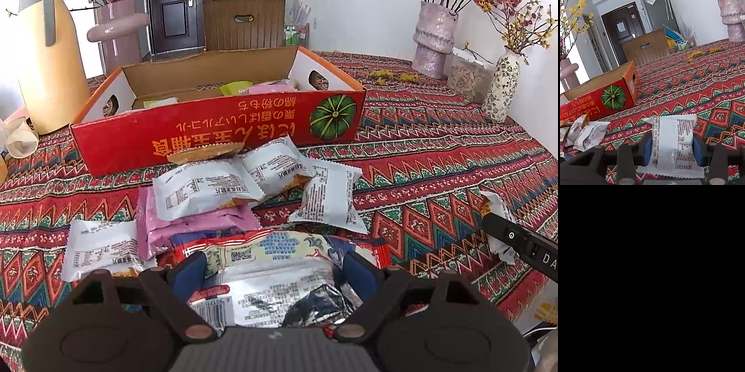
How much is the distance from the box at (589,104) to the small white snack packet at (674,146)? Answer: 27.7 centimeters.
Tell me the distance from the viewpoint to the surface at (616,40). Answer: 463.1 centimeters.
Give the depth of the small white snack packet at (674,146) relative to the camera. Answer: 11.3 centimeters.
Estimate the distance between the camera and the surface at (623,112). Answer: 33.8 centimeters.
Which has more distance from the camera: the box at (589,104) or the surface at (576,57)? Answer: The surface at (576,57).
